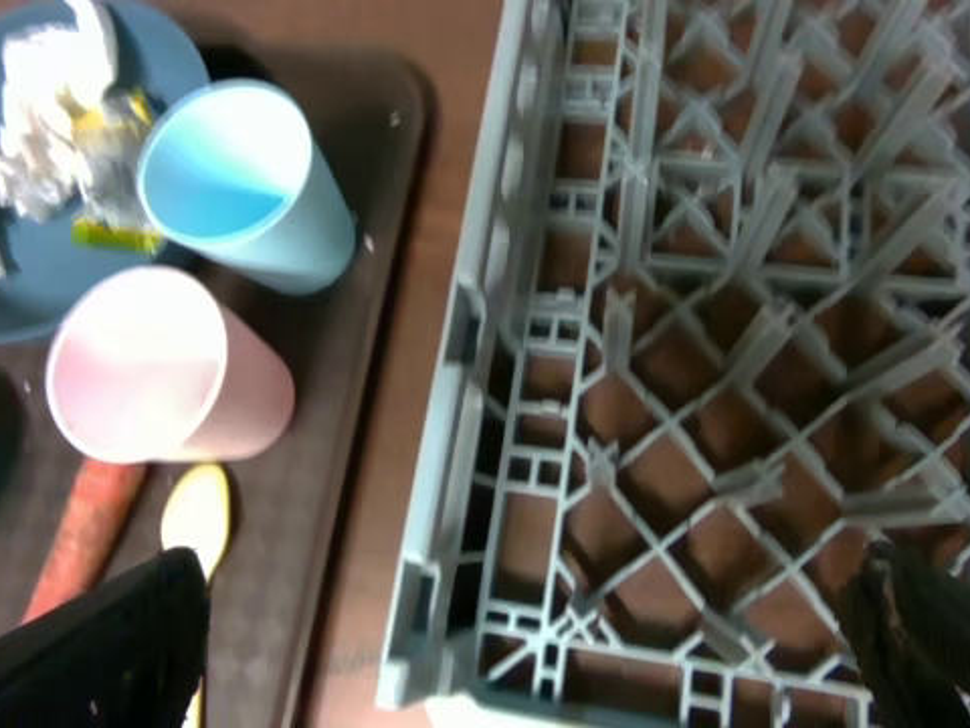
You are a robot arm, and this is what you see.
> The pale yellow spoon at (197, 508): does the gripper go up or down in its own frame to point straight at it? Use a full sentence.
In the tool frame, pointing straight at the pale yellow spoon at (197, 508) requires the gripper to move down.
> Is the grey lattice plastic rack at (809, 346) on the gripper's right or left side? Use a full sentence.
Relative to my fingers, the grey lattice plastic rack at (809, 346) is on my right.
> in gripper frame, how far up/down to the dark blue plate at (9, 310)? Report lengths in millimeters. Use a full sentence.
In gripper coordinates, the vertical correction needed to align with the dark blue plate at (9, 310) is 51 mm down.
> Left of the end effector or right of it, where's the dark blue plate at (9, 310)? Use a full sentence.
The lateral correction needed for the dark blue plate at (9, 310) is to the left.
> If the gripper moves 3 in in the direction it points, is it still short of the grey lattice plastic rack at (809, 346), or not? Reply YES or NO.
YES
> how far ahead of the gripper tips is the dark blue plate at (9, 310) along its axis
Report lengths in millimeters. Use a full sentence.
Along the gripper's pointing direction, the dark blue plate at (9, 310) lies ahead of the fingertips by 259 mm.
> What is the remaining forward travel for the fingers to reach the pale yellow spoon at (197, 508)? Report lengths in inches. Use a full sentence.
The along-axis distance from the fingertips to the pale yellow spoon at (197, 508) works out to 7.3 in.
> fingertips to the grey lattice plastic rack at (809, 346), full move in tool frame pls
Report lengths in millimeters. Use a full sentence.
The hand-frame displacement from the fingertips to the grey lattice plastic rack at (809, 346) is 132 mm to the right, 47 mm down and 204 mm forward.
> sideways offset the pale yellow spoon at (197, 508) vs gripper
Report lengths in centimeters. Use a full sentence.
To be in line with the pale yellow spoon at (197, 508), the fingertips should slide 15.6 cm to the left.
